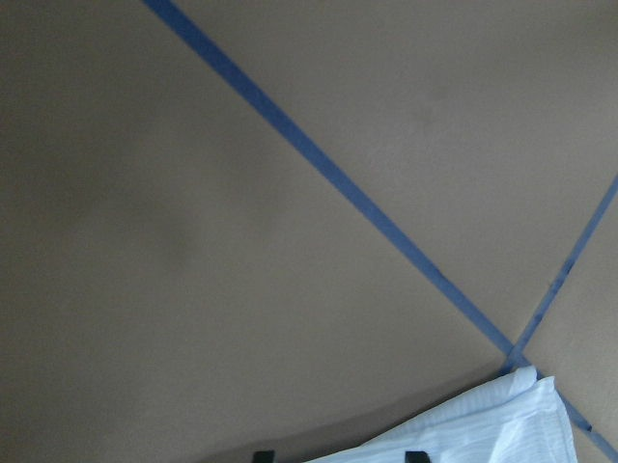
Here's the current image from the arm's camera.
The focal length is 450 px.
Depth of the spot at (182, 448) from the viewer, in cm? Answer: 22.7
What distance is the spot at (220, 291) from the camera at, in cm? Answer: 22.8
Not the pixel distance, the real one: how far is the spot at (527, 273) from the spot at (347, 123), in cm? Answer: 17.7
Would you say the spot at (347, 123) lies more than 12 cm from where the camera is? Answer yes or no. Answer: Yes
